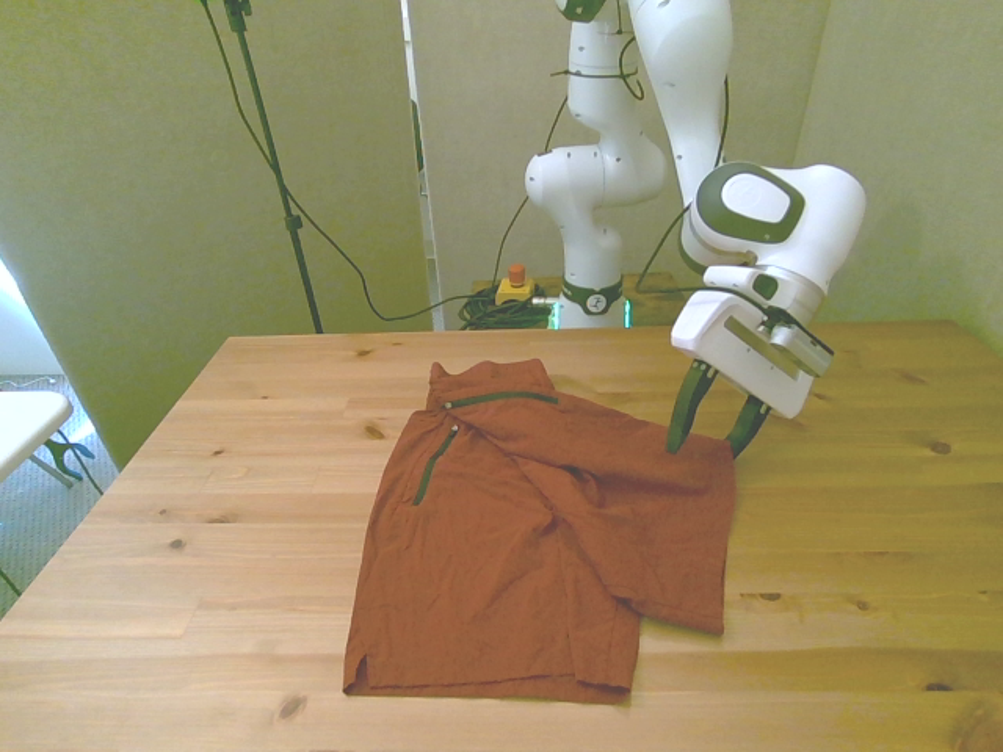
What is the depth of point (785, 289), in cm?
63.1
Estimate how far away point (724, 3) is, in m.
0.687
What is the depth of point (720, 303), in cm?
61.6
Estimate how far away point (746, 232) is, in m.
0.647
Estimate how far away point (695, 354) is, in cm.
64.9
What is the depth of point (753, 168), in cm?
64.7
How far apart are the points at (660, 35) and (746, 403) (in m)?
0.428
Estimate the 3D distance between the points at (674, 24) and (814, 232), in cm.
27.9
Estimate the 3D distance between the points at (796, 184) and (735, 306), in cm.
15.4
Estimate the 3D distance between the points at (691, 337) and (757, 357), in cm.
9.5
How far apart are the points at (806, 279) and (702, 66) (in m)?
0.281
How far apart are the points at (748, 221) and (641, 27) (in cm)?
27.2
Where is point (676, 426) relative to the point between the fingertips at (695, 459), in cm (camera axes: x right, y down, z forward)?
-2.8, -3.8, -2.4
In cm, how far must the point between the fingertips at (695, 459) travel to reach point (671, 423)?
5.4
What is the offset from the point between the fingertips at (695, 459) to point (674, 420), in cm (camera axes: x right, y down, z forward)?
-2.8, -4.5, -2.0
